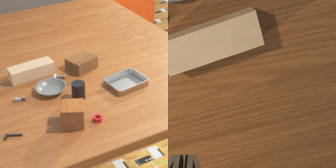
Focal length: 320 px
Looking at the block near <211, 41> and the spot at pixel <304, 150>, the one further back is the spot at pixel <304, 150>.
The spot at pixel <257, 76> has a depth from the camera of 44.6 centimeters.
The scene depth at the spot at pixel <335, 8> is 43.2 centimeters.
Measured from the camera, the spot at pixel <298, 110> is 47.6 centimeters away.
